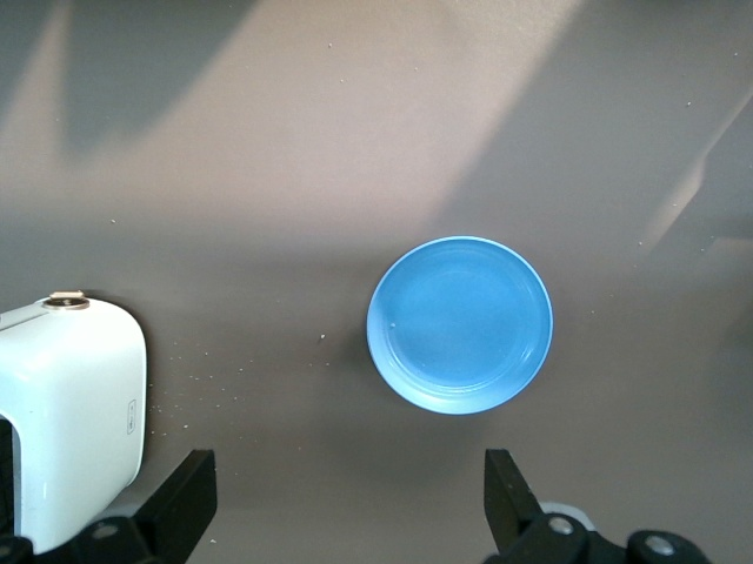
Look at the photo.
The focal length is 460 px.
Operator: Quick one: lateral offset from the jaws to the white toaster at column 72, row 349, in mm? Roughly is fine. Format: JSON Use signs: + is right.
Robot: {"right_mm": -260}
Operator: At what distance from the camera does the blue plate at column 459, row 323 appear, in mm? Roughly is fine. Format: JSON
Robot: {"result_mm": 508}
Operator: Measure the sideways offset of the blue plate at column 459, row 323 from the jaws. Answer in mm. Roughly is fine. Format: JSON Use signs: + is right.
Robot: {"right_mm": 98}
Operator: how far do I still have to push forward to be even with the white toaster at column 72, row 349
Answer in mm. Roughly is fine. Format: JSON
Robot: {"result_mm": 231}
